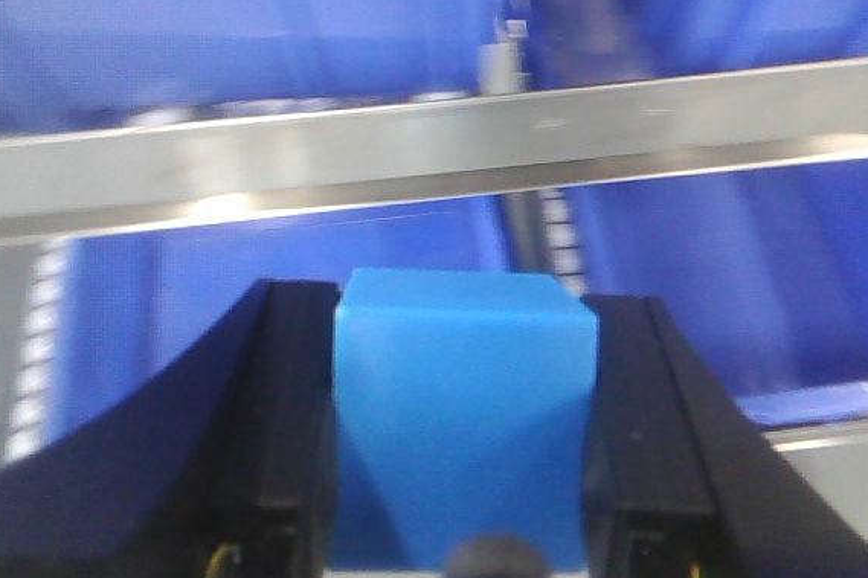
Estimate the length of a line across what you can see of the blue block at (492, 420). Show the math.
Physical size ≈ 3.0 cm
Edges: (339, 418), (585, 422)
Size in the image = √((585 − 339)² + (422 − 418)²) = 246 px
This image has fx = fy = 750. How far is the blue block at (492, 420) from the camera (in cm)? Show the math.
Depth = focal length × physical size ÷ size in the image = 750 × 3.0 ÷ 246 = 9.1 cm
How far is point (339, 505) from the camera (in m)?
0.097
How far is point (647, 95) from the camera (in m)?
0.399
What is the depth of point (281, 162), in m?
0.406
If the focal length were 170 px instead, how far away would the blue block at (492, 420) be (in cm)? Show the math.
Depth = focal length × physical size ÷ size in the image = 170 × 3.0 ÷ 246 = 2.1 cm
